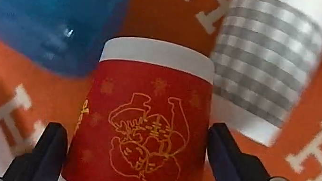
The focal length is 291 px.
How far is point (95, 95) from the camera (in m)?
0.124
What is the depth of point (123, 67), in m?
0.122
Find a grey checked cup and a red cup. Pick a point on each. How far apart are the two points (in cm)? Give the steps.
Grey checked cup: pixel (273, 54), depth: about 13.6 cm
Red cup: pixel (140, 149), depth: about 10.4 cm
Difference across the image: about 7.6 cm
Depth difference = 13.6 - 10.4 = 3.2 cm
Total distance = sqrt(difference across the image^2 + depth difference^2) = sqrt(7.6^2 + 3.2^2) = 8.2 cm
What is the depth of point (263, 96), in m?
0.136
